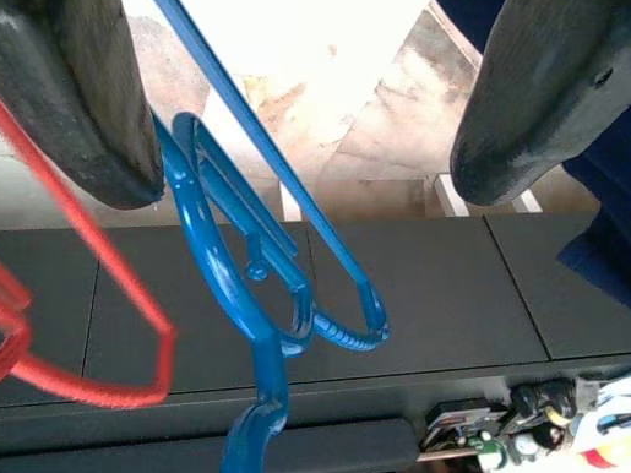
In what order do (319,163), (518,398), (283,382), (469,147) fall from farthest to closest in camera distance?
(319,163) → (518,398) → (283,382) → (469,147)

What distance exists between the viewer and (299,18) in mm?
846

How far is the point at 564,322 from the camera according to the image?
2.985 ft

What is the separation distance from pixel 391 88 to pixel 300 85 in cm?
18.9

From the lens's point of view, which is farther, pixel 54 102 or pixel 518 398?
pixel 518 398

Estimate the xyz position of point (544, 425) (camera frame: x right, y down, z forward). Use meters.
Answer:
(0.431, 0.356, 0.927)

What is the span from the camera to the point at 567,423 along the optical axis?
0.903 meters

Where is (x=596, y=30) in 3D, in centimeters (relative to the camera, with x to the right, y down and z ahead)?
(3.5, -2.6, 6.1)

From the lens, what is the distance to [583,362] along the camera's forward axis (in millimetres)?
865

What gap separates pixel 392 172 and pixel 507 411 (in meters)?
0.586

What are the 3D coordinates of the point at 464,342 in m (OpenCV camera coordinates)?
(0.261, 0.185, 0.859)

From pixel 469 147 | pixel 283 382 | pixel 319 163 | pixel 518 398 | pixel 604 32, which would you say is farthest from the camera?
pixel 319 163

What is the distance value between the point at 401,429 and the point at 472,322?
23.2cm

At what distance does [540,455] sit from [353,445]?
43.8cm

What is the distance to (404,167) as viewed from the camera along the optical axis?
1.186 meters

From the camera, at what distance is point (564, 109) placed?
0.225ft

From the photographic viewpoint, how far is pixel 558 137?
0.242 ft

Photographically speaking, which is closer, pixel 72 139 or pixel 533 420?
pixel 72 139

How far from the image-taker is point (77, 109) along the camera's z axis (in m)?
0.063

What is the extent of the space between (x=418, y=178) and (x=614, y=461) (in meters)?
0.733

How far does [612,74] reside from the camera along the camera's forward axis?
0.063 meters

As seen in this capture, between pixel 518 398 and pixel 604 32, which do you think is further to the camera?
pixel 518 398

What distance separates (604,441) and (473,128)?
1.111 metres
